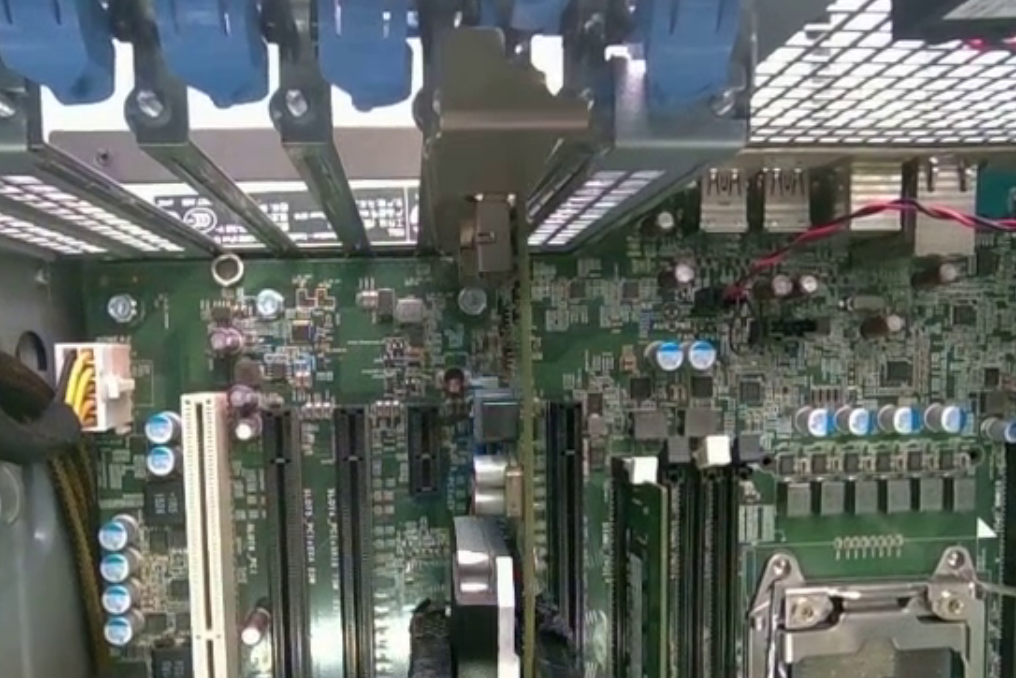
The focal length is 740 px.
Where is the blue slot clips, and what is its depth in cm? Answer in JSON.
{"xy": [212, 29], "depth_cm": 8.9}
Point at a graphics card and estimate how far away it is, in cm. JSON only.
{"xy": [491, 663], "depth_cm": 13.5}
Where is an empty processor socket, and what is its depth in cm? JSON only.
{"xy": [865, 663], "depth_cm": 22.4}
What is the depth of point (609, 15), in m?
0.102
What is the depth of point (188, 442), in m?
0.202
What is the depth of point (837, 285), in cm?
21.8
